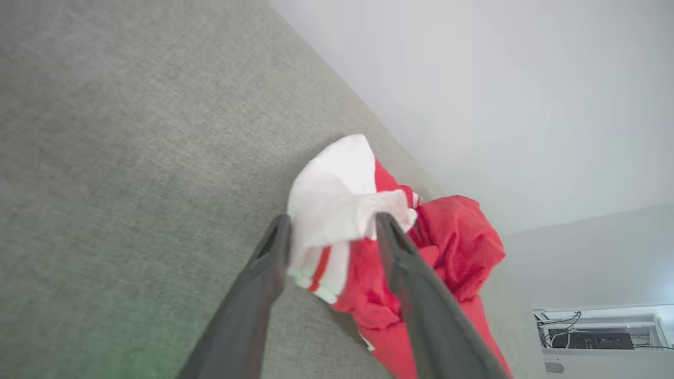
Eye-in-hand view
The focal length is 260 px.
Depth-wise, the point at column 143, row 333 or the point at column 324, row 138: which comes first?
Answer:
The point at column 143, row 333 is the nearer one.
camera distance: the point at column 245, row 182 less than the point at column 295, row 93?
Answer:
Yes
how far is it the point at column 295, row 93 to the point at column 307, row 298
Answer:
Just about 7.2 in.
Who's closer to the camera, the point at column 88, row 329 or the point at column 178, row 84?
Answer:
the point at column 88, row 329
